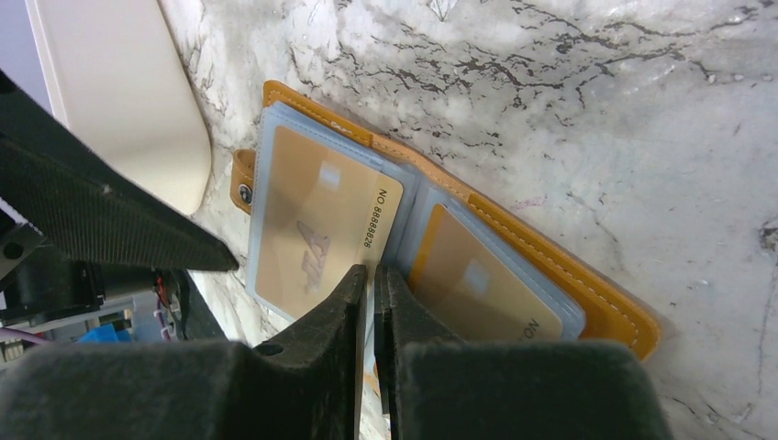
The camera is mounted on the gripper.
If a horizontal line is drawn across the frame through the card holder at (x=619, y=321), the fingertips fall above it.
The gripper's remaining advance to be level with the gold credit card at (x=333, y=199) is 0.017 metres.
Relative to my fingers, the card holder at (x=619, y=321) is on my right.
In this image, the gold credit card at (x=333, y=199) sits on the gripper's left.
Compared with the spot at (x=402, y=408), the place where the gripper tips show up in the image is higher.
